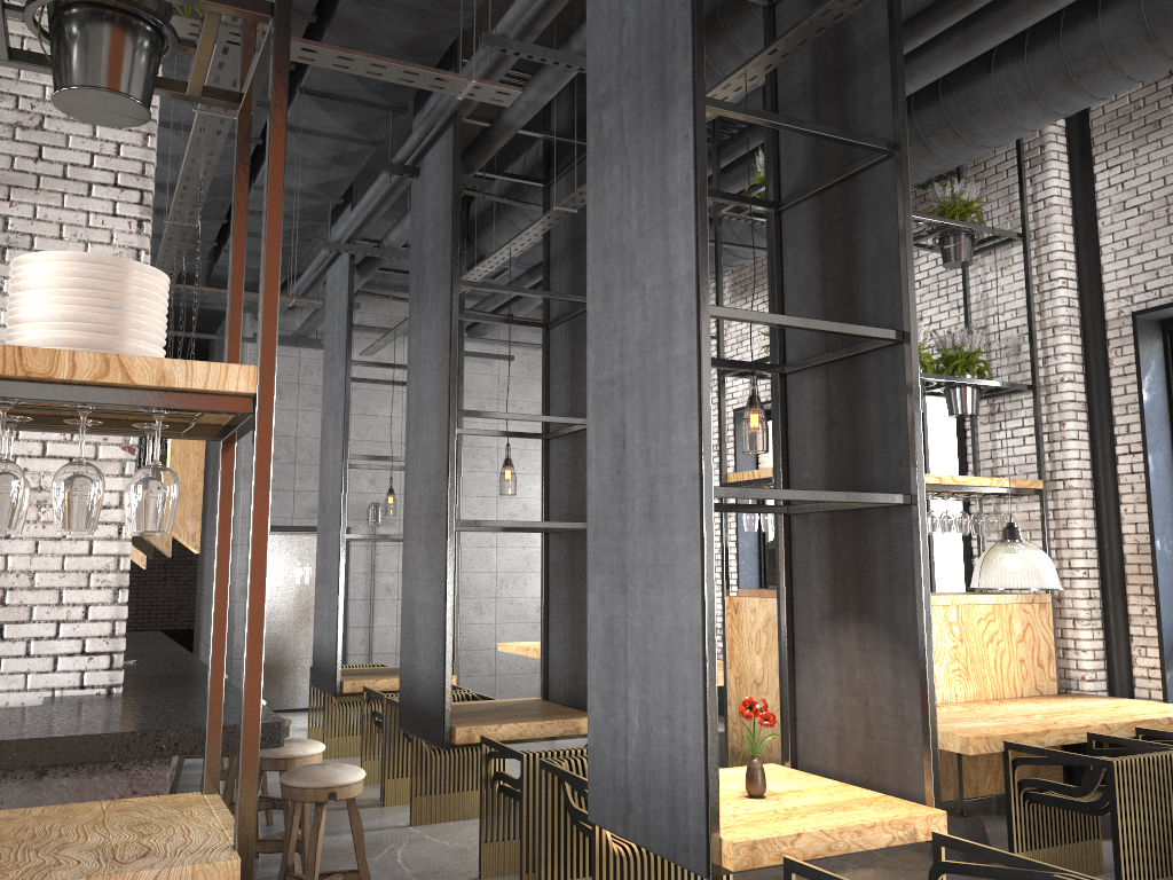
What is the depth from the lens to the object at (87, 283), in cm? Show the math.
Opposite edges: (9, 281), (168, 284)
True span across the view ≈ 37.0 cm
Span in pixels = sqrt((168 - 9)^2 + (284 - 281)^2) = 159 px
Focal length ≈ 1020 px
Distance from the camera = focal length * true span / span in pixels = 1020 * 37.0 / 159 = 237.4 cm
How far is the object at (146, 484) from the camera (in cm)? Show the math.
Opposite edges: (147, 422), (150, 536)
True span across the view ≈ 27.4 cm
Span in pixels = sqrt((150 - 147)^2 + (536 - 422)^2) = 114 px
Distance from the camera = focal length * true span / span in pixels = 1020 * 27.4 / 114 = 245.2 cm
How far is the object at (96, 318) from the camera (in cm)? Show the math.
Opposite edges: (6, 314), (166, 323)
True span across the view ≈ 37.0 cm
Span in pixels = sqrt((166 - 6)^2 + (323 - 314)^2) = 160 px
Distance from the camera = focal length * true span / span in pixels = 1020 * 37.0 / 160 = 235.9 cm
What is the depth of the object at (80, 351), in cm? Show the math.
Opposite edges: (37, 349), (132, 354)
True span across the view ≈ 21.9 cm
Span in pixels = sqrt((132 - 37)^2 + (354 - 349)^2) = 95 px
Distance from the camera = focal length * true span / span in pixels = 1020 * 21.9 / 95 = 235.1 cm
